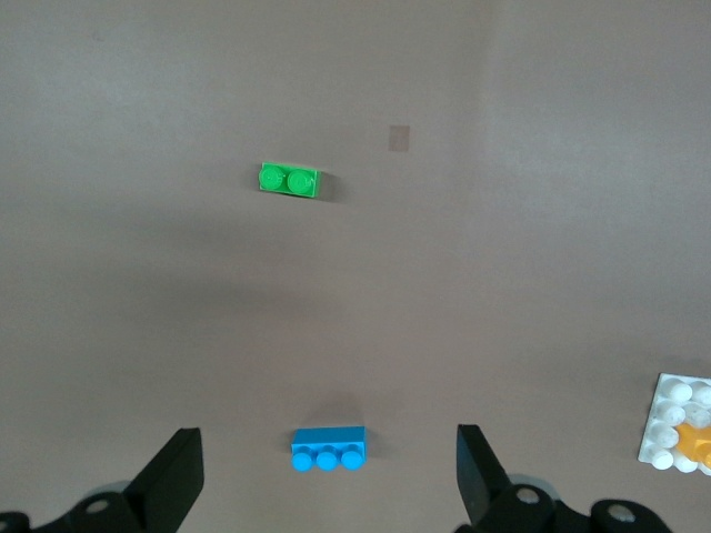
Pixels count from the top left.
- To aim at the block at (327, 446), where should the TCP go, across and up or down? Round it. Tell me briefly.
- 3 cm left and 20 cm down, roughly.
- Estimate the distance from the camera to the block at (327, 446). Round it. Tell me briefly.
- It's 55 cm away.
